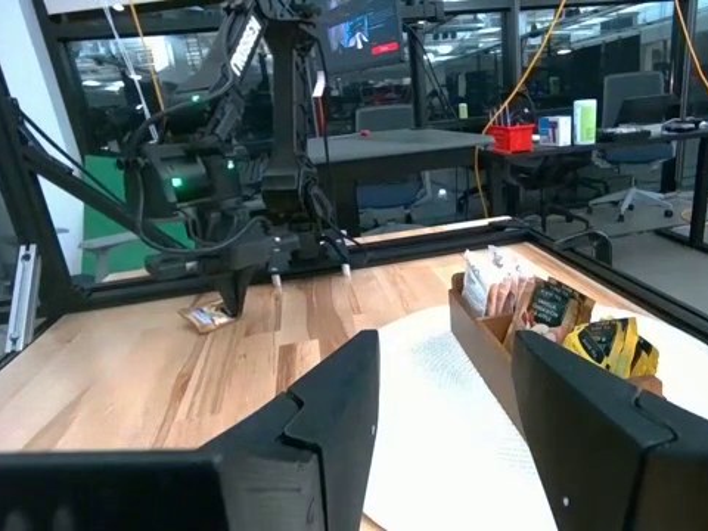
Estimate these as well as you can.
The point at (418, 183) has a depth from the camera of three hundred forty-two centimetres.
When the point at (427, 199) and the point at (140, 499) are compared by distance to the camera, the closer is the point at (140, 499).
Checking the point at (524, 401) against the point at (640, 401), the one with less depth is the point at (640, 401).
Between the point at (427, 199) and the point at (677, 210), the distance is one hundred eighty-one centimetres.
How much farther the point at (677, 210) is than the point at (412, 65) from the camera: one hundred seventy-three centimetres.
